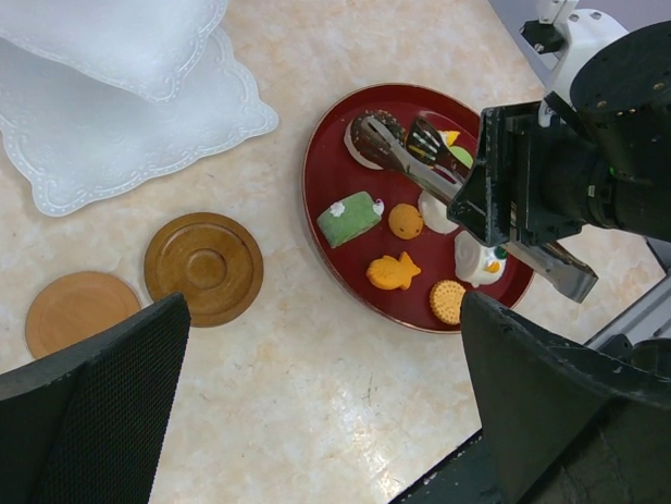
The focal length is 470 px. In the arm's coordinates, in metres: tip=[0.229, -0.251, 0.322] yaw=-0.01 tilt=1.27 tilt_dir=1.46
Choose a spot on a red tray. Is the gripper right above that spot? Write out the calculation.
Red tray: at (334, 177)
Spot straight below the gripper: (212, 387)
Gap right in the image ~ 0.111 m
Gap up in the image ~ 0.226 m
Image right, in the arm's axes = (cos(yaw), sin(yaw)) = (cos(-0.01), sin(-0.01)) = (1.000, -0.010)
Image up, in the arm's axes = (-sin(yaw), cos(yaw)) = (0.010, 1.000)
Move = gap right * image right + gap up * image up = 0.111 * (1.000, -0.010) + 0.226 * (0.010, 1.000) = (0.113, 0.225) m
Goal = tip + move = (0.229, -0.251) + (0.113, 0.225) = (0.342, -0.026) m
Length of the move = sqrt(0.113**2 + 0.225**2) = 0.252 m
Lined up (within 0.02 m)? 0.252 >= 0.02, so no
